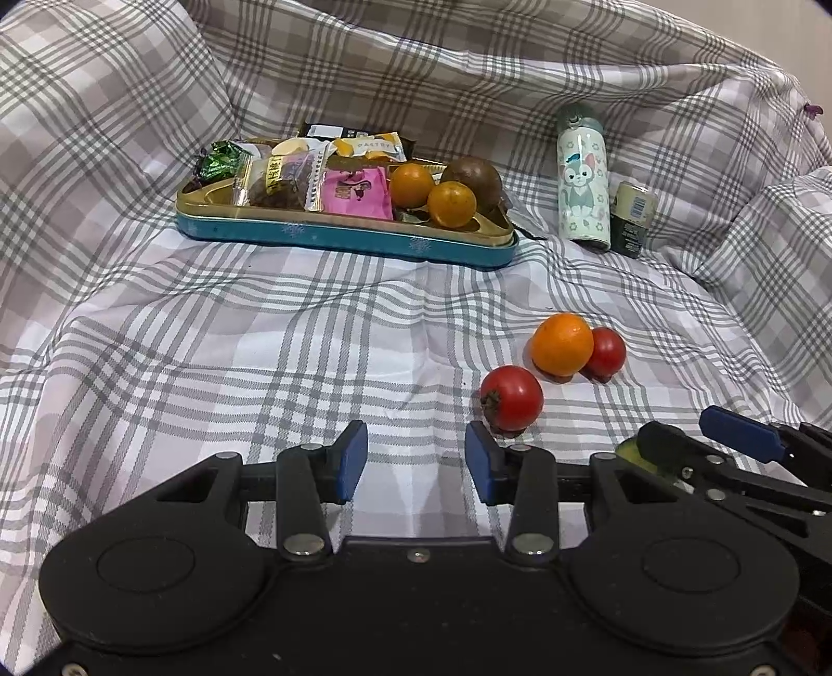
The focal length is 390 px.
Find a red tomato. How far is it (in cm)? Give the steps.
Position in the image: (512, 398)
Edges: (500, 366), (523, 431)
Apparent size = sqrt((523 - 500)^2 + (431 - 366)^2) = 69 px
Real size ≈ 3.6 cm
Depth = focal length * real size / apparent size = 390 * 3.6 / 69 = 20.3 cm
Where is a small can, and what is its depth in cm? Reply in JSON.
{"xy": [632, 218], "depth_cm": 42.1}
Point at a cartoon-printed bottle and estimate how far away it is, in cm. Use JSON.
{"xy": [582, 179], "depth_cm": 40.2}
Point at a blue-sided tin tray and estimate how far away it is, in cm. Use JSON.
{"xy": [343, 236], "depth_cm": 29.0}
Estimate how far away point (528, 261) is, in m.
0.33
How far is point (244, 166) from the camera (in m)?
0.28
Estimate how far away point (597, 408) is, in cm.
22.8
